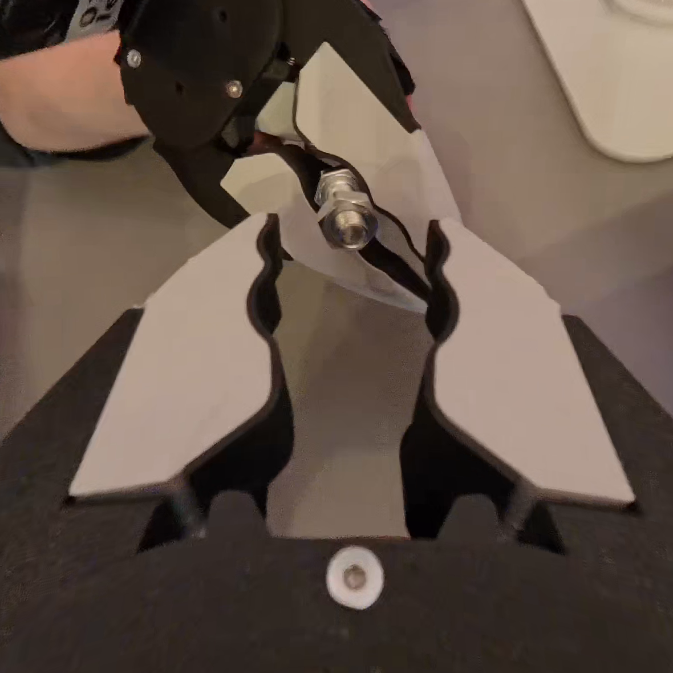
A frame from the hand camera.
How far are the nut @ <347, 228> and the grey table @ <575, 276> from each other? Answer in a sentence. The segment joining the nut @ <347, 228> and the grey table @ <575, 276> has a length of 15.2 cm.
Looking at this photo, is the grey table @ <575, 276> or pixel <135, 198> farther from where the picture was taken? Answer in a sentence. Out of the grey table @ <575, 276> and pixel <135, 198>, the one further from the camera is pixel <135, 198>.
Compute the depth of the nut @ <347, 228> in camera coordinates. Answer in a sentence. By my estimate, the nut @ <347, 228> is 13.1 cm from the camera.
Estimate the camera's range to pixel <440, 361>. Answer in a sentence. The camera sees pixel <440, 361> at a depth of 8.1 cm.
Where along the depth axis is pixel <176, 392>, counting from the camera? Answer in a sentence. In camera coordinates, pixel <176, 392> has a depth of 7.7 cm.
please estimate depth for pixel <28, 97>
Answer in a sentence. The scene depth at pixel <28, 97> is 29.6 cm.
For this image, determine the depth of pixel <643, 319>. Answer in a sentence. From the viewpoint of this photo, pixel <643, 319> is 21.3 cm away.
